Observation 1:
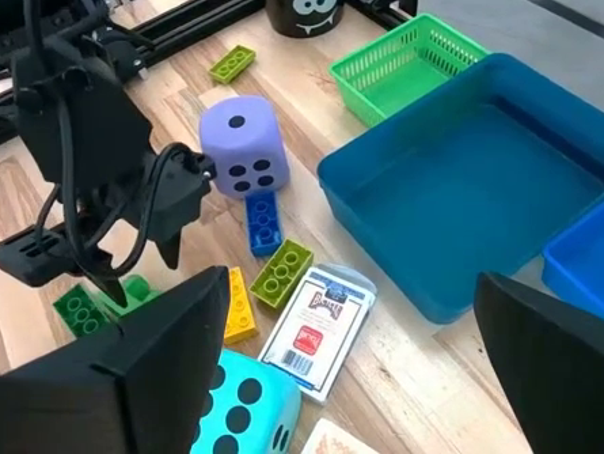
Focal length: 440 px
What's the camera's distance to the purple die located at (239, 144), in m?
Approx. 0.423 metres
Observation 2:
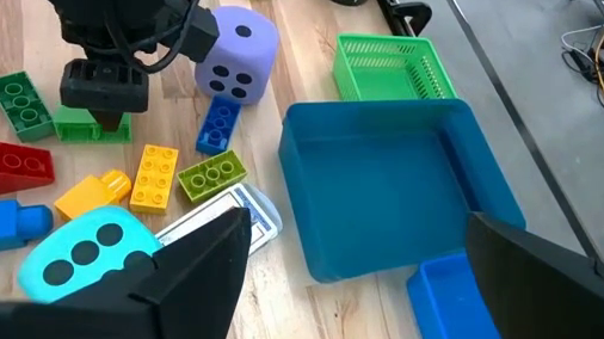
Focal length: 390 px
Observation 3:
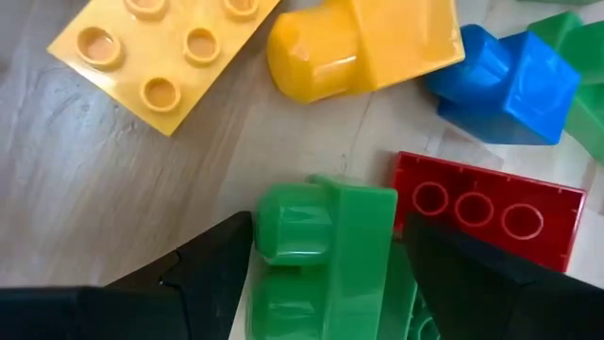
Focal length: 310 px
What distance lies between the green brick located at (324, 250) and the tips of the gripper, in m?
Approx. 0.018 metres
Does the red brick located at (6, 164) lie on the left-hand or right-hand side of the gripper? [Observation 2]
Left
